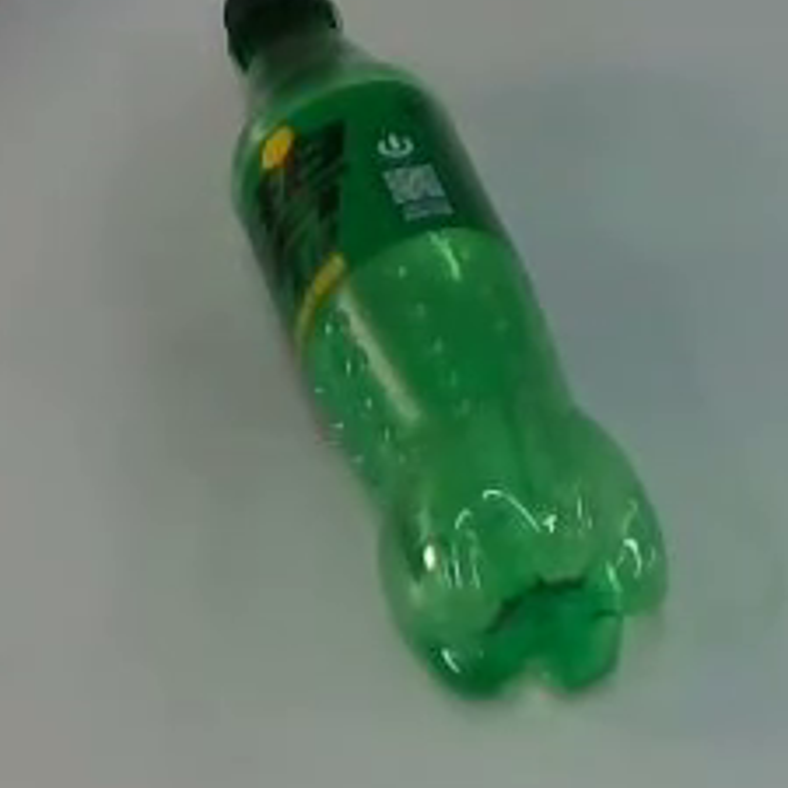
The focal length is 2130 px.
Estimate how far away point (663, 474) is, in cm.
51.2
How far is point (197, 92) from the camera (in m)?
0.619
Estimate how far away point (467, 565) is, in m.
0.450
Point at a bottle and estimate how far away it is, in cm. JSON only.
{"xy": [520, 548], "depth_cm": 44.8}
